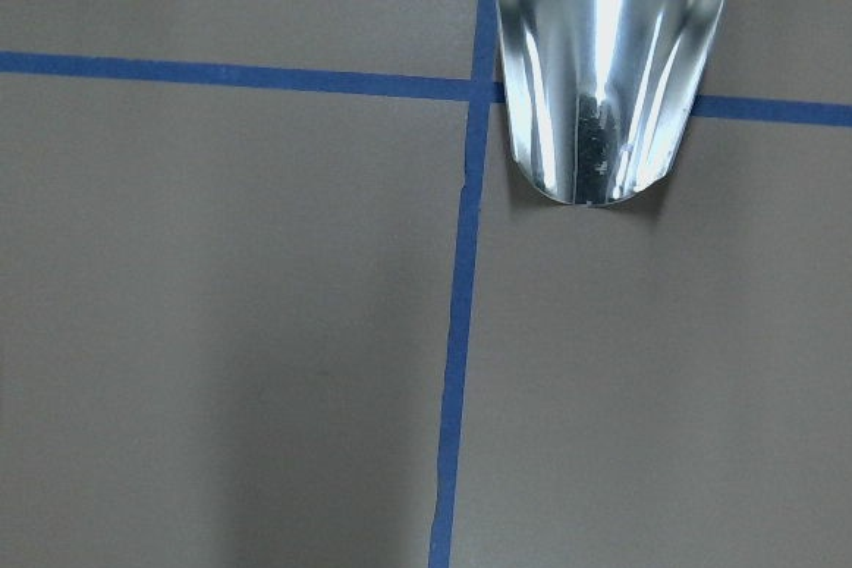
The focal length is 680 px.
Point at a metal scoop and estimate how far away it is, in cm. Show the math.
Location: (601, 72)
Opposite edges: (508, 102), (691, 102)
Apparent span = 691 − 508 = 183 px
Physical span ≈ 7.7 cm
Depth = focal length × physical span / apparent span = 680 × 7.7 / 183 = 28.6 cm
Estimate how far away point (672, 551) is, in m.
0.314
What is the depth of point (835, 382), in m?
0.308
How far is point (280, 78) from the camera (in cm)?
31.7
